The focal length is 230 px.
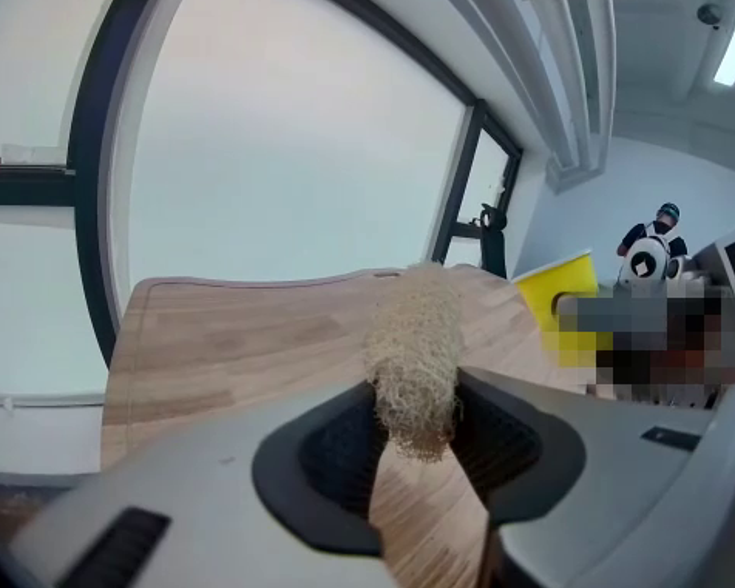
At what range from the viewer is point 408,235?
51.22 inches

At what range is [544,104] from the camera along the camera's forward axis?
976 mm

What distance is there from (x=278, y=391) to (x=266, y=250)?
67.8 centimetres

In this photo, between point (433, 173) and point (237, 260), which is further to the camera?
point (433, 173)

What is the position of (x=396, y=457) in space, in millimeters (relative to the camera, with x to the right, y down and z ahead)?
(26, 188, 245)

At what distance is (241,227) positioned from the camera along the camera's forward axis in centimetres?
76.5

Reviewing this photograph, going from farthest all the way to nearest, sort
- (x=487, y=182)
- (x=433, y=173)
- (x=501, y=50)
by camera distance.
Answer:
(x=487, y=182) → (x=433, y=173) → (x=501, y=50)

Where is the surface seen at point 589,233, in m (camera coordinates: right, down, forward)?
(2.390, -0.571, 1.770)

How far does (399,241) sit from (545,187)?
1672 mm

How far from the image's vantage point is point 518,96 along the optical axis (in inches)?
31.68

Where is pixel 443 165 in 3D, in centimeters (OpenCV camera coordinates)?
(44.5, -76.9, 120.2)

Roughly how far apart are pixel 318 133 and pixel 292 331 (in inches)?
28.63

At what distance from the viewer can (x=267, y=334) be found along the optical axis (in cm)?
40.0

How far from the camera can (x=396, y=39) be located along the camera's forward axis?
623 millimetres

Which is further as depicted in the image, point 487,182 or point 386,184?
point 487,182

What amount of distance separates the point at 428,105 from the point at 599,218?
2.329 m

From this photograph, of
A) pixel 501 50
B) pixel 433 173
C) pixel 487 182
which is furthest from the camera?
pixel 487 182

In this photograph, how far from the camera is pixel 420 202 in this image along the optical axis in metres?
1.239

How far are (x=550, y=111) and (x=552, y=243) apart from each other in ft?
5.051

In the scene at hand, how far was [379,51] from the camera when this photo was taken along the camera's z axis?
65.4 centimetres

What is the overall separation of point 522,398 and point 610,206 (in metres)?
3.059

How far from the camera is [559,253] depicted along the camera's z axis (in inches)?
80.49

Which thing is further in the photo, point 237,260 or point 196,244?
point 237,260
